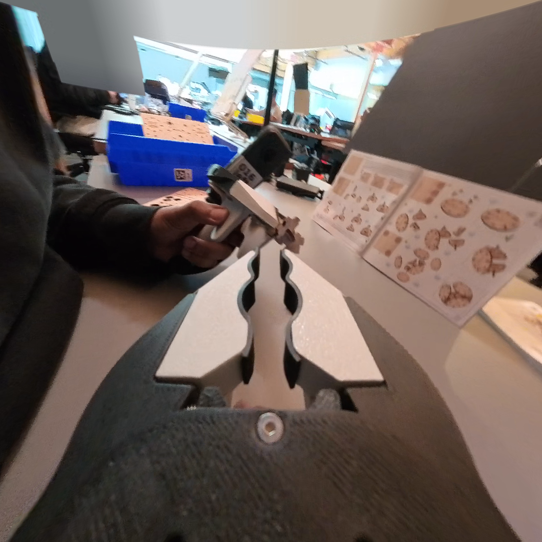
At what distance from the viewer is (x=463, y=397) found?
22.0 centimetres

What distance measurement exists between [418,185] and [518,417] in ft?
1.047

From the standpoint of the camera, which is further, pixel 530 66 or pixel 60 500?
pixel 530 66

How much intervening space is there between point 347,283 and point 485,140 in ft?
0.945

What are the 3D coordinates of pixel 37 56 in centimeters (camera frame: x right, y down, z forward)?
(-148.5, -136.5, 144.6)

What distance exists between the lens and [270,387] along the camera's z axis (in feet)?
0.641

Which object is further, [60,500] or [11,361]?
[11,361]

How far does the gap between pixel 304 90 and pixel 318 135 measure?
24.33 inches

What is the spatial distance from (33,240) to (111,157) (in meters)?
0.386

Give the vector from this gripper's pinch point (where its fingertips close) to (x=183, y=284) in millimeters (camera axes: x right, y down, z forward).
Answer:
(-110, 31, 133)

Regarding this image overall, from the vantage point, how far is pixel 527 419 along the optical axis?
212 mm

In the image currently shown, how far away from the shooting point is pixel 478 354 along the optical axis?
10.67 inches

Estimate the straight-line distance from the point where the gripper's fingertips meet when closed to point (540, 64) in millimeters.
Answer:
471

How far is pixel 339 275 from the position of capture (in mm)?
361

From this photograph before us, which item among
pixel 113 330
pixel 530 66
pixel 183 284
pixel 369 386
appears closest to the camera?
pixel 369 386

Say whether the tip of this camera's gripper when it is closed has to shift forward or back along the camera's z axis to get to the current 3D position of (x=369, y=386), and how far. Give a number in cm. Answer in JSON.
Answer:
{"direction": "back", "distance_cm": 9.0}

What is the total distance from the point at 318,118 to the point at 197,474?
11.255ft

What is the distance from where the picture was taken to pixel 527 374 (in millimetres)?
258

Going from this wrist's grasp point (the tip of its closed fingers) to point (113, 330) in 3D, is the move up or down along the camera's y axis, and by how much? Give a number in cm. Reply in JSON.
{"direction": "down", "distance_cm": 7.0}

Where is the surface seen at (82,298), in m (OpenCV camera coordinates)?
(-0.197, 0.029, 0.238)

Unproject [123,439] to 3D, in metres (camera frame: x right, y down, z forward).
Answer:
(-0.033, 0.038, 0.051)

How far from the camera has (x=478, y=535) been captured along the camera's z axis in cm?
3.7

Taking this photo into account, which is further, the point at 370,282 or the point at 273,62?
the point at 273,62

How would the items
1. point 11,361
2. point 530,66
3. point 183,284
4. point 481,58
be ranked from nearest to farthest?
point 11,361 < point 183,284 < point 530,66 < point 481,58

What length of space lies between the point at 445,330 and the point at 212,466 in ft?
1.150

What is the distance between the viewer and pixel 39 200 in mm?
195

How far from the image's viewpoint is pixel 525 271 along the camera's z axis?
5.016ft
